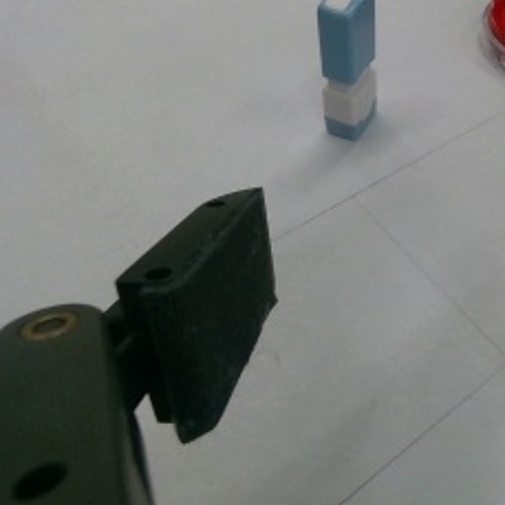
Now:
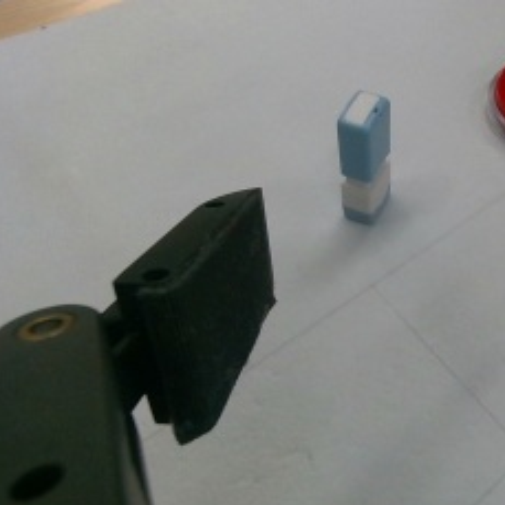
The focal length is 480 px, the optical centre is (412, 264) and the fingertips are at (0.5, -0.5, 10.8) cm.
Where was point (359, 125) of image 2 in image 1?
[340, 12]
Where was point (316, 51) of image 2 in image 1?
out of view
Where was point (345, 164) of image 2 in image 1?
[325, 63]
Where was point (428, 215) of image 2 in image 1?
[415, 132]
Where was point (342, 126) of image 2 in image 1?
[323, 14]
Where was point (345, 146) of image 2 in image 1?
[325, 39]
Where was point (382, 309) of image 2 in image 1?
[363, 219]
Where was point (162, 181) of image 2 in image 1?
[141, 96]
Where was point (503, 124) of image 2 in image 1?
[497, 47]
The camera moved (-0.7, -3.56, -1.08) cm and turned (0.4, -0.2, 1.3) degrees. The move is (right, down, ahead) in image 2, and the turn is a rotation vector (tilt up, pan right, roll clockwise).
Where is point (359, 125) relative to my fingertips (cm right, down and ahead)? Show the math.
Match in image 1: (340, 12)
Lens distortion: small
Corrected for the turn = (340, 12) rotated by (-0.4, 0.2, -1.3) degrees = (336, 18)
Disparity in y = 18 - 125 = -107 px
Pixels from centre = 18 - 264 = -246 px
Depth = (focal length * move down - pixels from centre * move ahead) / disparity = (480 * (-3.56) - (-246) * (-1.08)) / (-107) = (-1708.8 - 265.68) / (-107) = -1974.48 / (-107) = 18.5 cm
Right of the camera = (x - centre x) * depth / focal length = (359 - 412) * 18.5 / 480 = -2.0 cm
Down from the camera = (y - centre y) * depth / focal length = (125 - 264) * 18.5 / 480 = -5.4 cm
Offset = (right, down, depth) - fingertips = (-2.0, -5.4, 18.5) - (0.5, -0.5, 10.8) = (-2.5, -4.9, 7.7) cm
Is that point where the fingertips would close? no
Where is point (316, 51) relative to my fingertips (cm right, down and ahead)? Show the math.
Match in image 1: out of view, so can't triangulate
Depth ≈ 29.7 cm
Right of the camera = (x - centre x) * depth / focal length = (316 - 412) * 29.7 / 480 = -5.9 cm
Down from the camera = (y - centre y) * depth / focal length = (51 - 264) * 29.7 / 480 = -13.2 cm
Offset = (right, down, depth) - fingertips = (-5.9, -13.2, 29.7) - (0.5, -0.5, 10.8) = (-6.4, -12.7, 18.9) cm
Is that point where the fingertips would close? no
